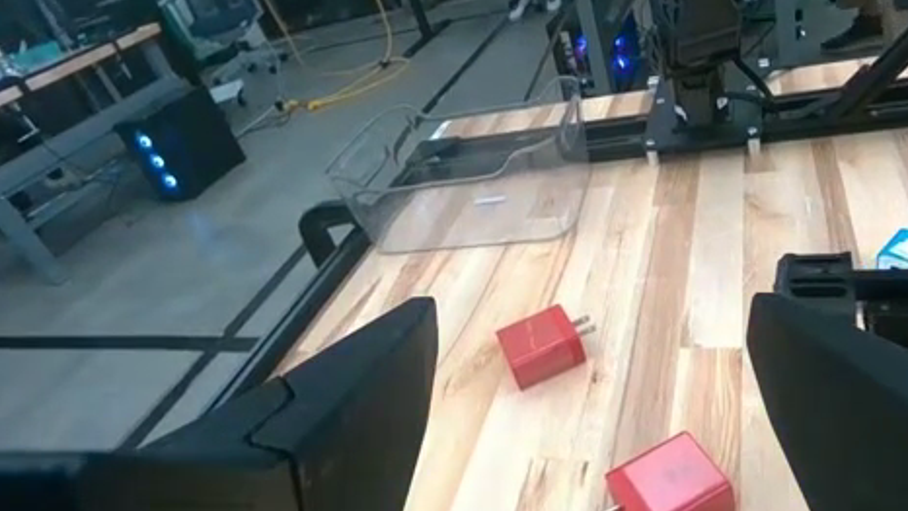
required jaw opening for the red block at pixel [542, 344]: 2 inches
